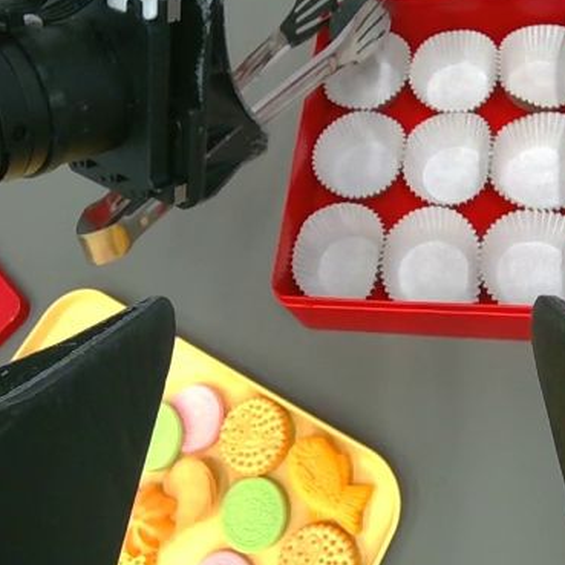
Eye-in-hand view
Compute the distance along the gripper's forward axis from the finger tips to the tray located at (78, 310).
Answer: Approx. 6.7 in
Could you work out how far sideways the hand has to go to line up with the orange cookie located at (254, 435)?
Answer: Left: 2.7 in
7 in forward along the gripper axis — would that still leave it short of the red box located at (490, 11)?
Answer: Yes
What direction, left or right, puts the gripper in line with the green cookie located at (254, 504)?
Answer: Left
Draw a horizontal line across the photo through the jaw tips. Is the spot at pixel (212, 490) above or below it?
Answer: Below
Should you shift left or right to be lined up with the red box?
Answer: Right
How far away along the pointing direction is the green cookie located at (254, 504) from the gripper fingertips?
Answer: Approx. 1.0 in
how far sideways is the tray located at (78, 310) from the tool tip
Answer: Left: 8.6 in
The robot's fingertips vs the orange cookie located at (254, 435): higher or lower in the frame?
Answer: Higher
